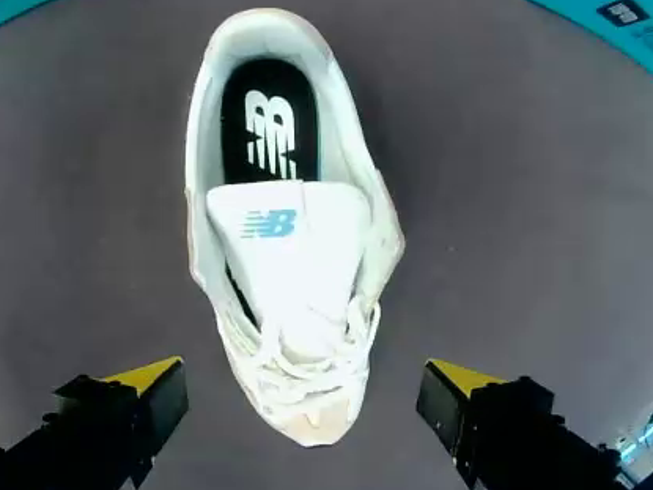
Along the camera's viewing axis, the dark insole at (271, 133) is 18.6 cm out.
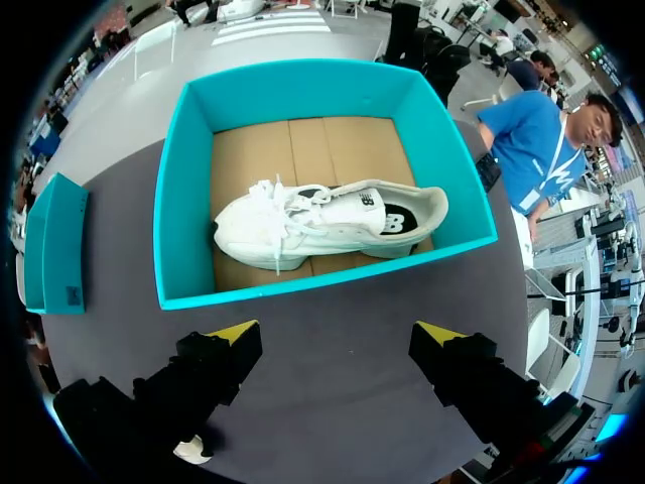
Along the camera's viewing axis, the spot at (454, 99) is 161.0 cm out.
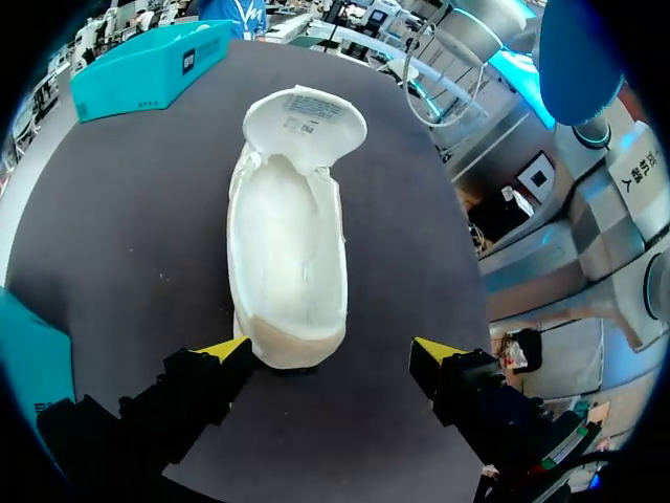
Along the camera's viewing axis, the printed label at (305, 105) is 11.1 cm out.
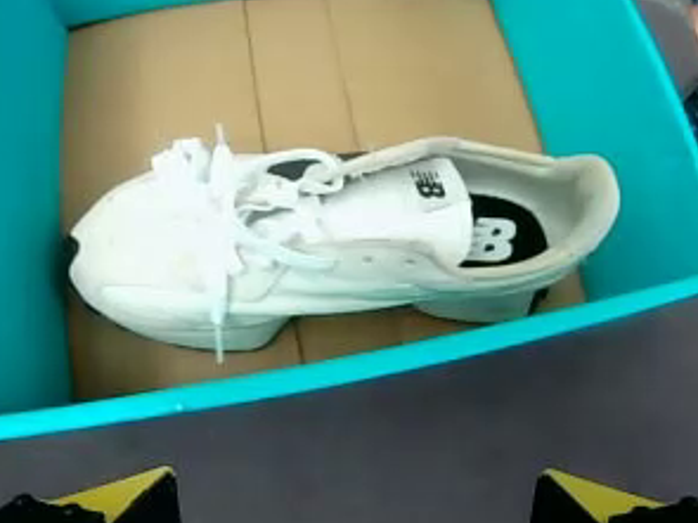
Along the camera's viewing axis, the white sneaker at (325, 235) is 22.4 cm out.
